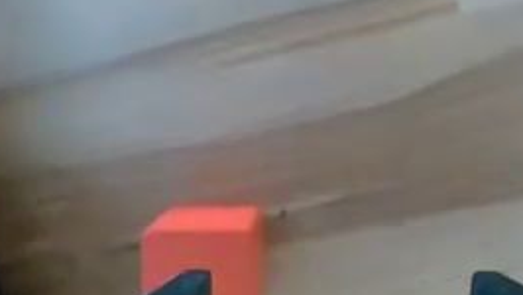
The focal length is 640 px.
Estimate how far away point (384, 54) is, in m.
0.185
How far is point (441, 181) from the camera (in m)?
0.191
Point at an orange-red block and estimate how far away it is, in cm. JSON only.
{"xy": [203, 236], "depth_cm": 16.8}
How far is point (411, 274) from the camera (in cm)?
19.6
